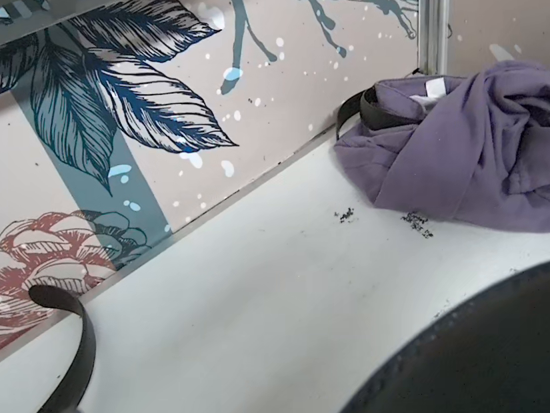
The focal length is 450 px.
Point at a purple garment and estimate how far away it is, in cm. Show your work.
Position in the image: (513, 159)
Edge pixels: (473, 222), (500, 62)
Size in the image = √((500 − 473)² + (222 − 62)²) = 162 px
Real size ≈ 20.6 cm
Depth = focal length × real size / size in the image = 450 × 20.6 / 162 = 57.2 cm
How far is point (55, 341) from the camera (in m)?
0.52
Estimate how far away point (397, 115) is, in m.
0.65
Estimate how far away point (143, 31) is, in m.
0.54
